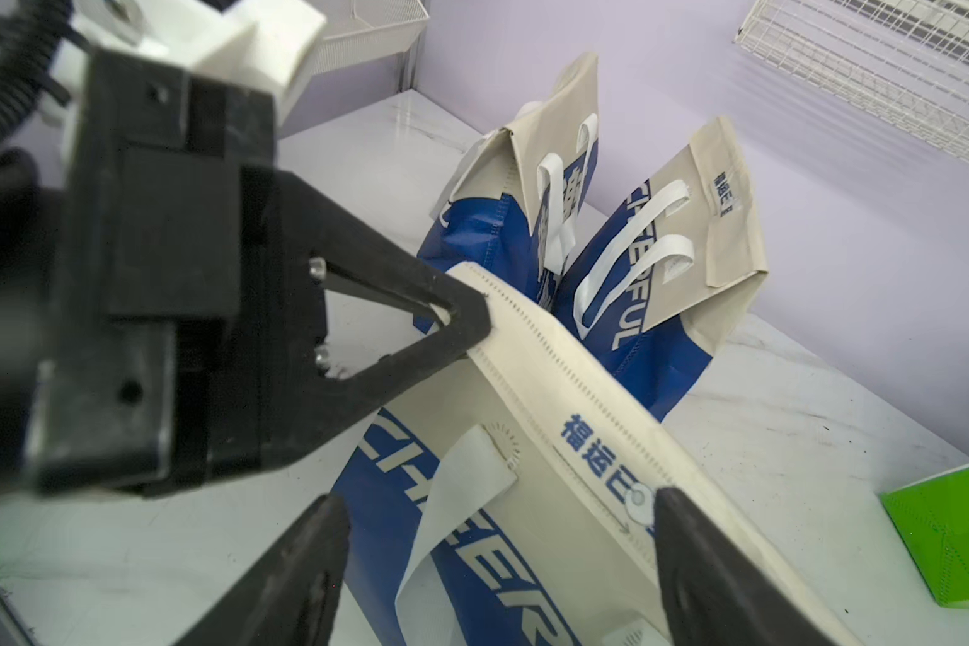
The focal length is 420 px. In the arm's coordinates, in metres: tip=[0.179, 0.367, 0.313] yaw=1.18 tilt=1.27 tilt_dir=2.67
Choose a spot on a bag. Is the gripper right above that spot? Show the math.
Bag: at (544, 375)
Going straight down, the gripper lands at: (415, 635)
Error right in the picture ≈ 0.022 m
Error up in the picture ≈ 0.051 m
Picture right, in the arm's axes = (cos(yaw), sin(yaw)) = (cos(1.18), sin(1.18)) = (0.381, 0.925)
Picture up, in the arm's axes = (-sin(yaw), cos(yaw)) = (-0.925, 0.381)
Move = error right × picture right + error up × picture up = 0.022 × (0.381, 0.925) + 0.051 × (-0.925, 0.381) = (-0.039, 0.040) m
New position = tip + move = (0.179, 0.367) + (-0.039, 0.040) = (0.140, 0.407) m
Distance to move = √((-0.039)² + 0.040²) = 0.056 m
Lined up (within 0.02 m)? 0.056 ≥ 0.02, so no
